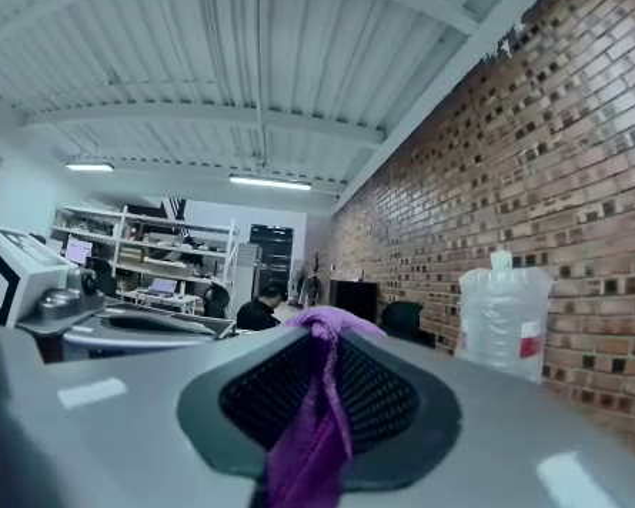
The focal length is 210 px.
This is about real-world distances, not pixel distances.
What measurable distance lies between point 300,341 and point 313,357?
1.5 cm

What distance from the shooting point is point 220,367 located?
74mm

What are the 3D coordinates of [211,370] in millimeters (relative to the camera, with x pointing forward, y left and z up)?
(72, 37, -43)

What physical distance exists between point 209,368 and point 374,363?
0.206ft

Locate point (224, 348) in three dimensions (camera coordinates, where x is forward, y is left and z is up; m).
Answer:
(0.086, 0.038, -0.040)

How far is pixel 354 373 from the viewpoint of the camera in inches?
3.97

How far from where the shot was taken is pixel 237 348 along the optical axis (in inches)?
3.44

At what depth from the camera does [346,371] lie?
10.9 cm

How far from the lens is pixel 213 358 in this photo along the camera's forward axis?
7.8 centimetres

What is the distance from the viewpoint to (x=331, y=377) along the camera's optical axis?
11.5cm

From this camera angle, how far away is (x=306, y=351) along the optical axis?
11.3 cm

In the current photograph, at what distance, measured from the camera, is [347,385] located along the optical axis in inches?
4.21

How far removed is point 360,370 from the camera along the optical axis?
96 mm

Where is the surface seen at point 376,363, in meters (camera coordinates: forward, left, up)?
(0.085, -0.023, -0.045)
